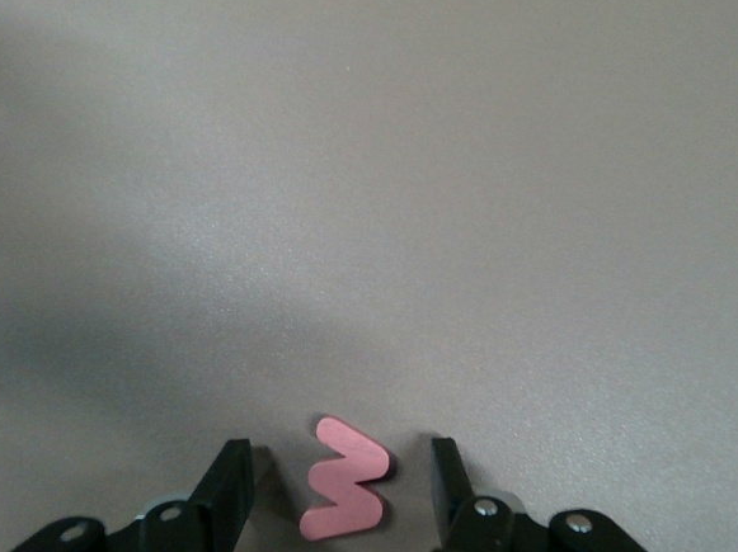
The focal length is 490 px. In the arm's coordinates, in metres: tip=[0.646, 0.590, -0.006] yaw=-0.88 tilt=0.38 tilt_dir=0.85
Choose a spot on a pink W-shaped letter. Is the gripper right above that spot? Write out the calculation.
Pink W-shaped letter: at (344, 496)
Spot straight below the gripper: (340, 458)
Offset right in the image ~ 0.002 m
Offset up in the image ~ -0.010 m
Image right, in the arm's axes = (cos(yaw), sin(yaw)) = (cos(-0.88), sin(-0.88)) = (0.637, -0.771)
Image up, in the arm's axes = (-sin(yaw), cos(yaw)) = (0.771, 0.637)
Move = offset right * image right + offset up * image up = 0.002 * (0.637, -0.771) + (-0.010) * (0.771, 0.637) = (-0.006, -0.008) m
New position = tip + move = (0.646, 0.590) + (-0.006, -0.008) = (0.640, 0.582) m
Length of the move = sqrt((-0.006)**2 + (-0.008)**2) = 0.010 m
Lined up (within 0.02 m)? 0.010 < 0.02, so yes
